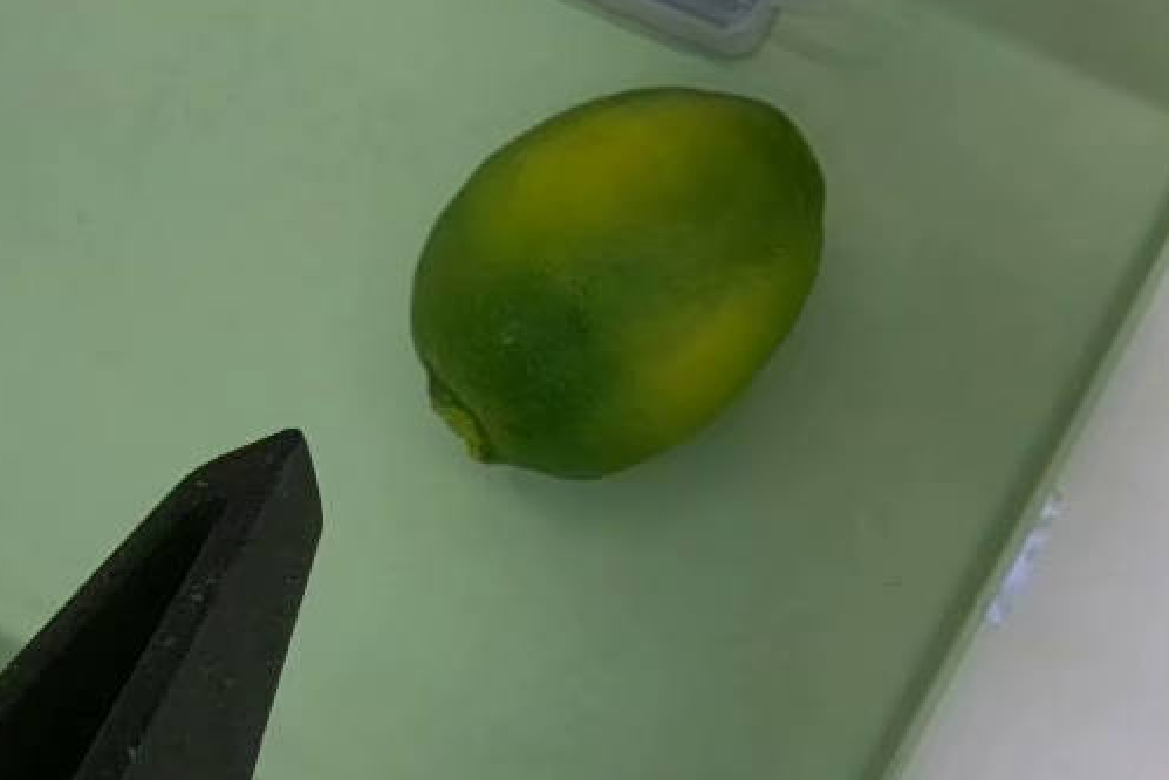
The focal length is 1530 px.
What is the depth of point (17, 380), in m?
0.34
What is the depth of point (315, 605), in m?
0.33
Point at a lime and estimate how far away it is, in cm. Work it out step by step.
Position in the image: (621, 249)
Endpoints: (428, 389), (817, 162)
Size in pixels = sqrt((817 - 428)^2 + (389 - 162)^2) = 450 px
Real size: about 8.5 cm
Distance from the camera = focal length * real size / size in pixels = 1530 * 8.5 / 450 = 28.9 cm
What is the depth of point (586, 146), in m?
0.28
